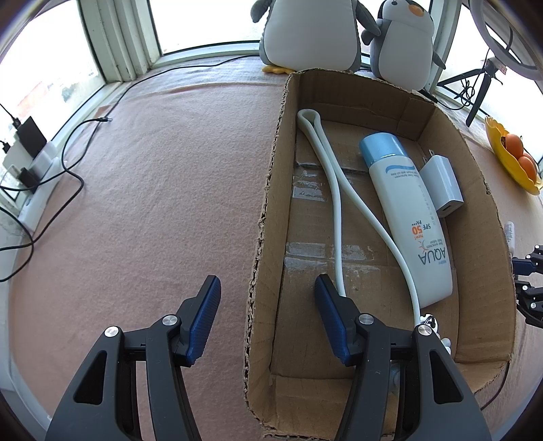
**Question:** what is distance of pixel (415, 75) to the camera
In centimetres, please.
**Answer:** 24

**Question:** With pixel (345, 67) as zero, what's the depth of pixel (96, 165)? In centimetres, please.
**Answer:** -7

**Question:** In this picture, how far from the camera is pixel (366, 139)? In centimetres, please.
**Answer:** 16

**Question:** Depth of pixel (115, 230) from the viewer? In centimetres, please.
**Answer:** 15

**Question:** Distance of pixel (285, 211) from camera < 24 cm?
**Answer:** yes

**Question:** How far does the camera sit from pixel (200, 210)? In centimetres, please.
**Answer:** 16

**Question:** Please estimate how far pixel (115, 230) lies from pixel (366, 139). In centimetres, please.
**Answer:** 24

